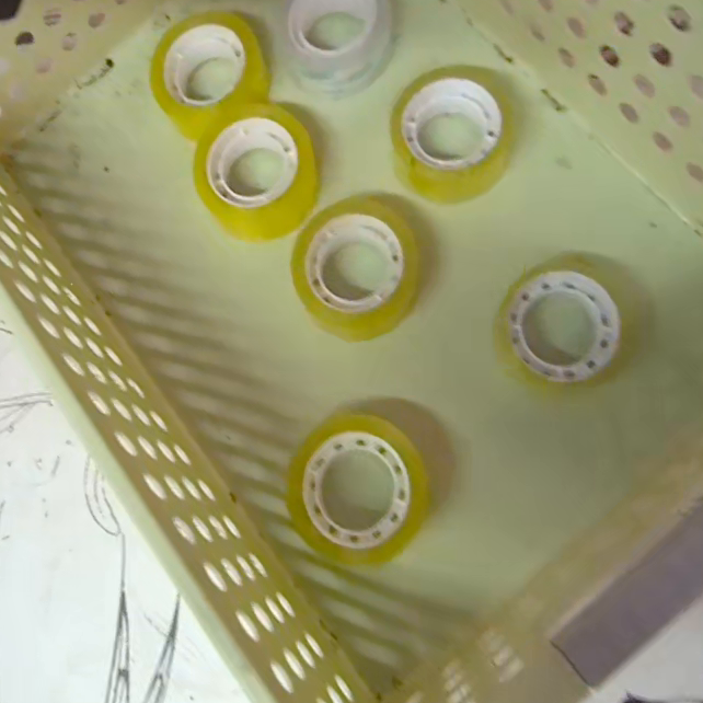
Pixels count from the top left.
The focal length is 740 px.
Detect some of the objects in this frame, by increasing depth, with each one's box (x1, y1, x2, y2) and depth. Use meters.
yellow tape roll: [494, 255, 632, 391], 0.267 m
yellow tape roll: [287, 412, 431, 565], 0.270 m
yellow tape roll: [292, 195, 424, 341], 0.289 m
yellow tape roll: [391, 69, 512, 203], 0.294 m
yellow tape roll: [194, 103, 319, 242], 0.307 m
yellow tape roll: [150, 12, 270, 141], 0.318 m

